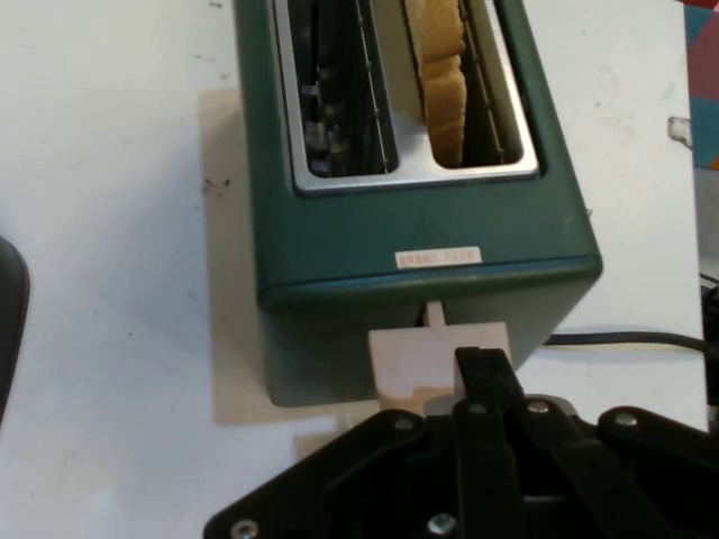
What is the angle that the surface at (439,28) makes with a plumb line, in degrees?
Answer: approximately 30°
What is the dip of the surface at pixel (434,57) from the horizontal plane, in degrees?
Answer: approximately 80°
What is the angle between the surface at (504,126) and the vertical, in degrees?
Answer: approximately 6°
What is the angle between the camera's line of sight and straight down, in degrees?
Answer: approximately 25°
